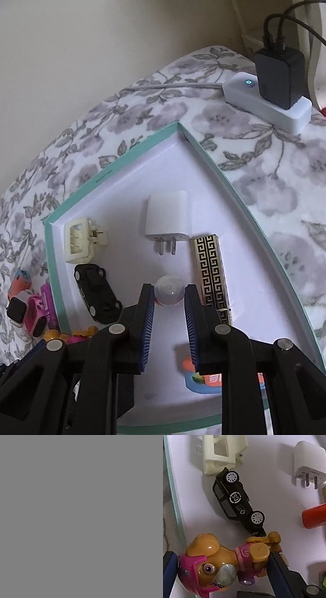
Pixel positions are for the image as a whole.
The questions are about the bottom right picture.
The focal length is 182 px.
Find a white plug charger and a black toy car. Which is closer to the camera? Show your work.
White plug charger: pixel (308, 461), depth: about 18.8 cm
Black toy car: pixel (238, 499), depth: about 15.9 cm
Comparison: 15.9 < 18.8
Closer to the camera: black toy car
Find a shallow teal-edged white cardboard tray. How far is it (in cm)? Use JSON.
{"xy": [174, 486], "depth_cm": 16.6}
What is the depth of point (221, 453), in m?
0.184
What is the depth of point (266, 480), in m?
0.204
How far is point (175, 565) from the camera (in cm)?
10.6
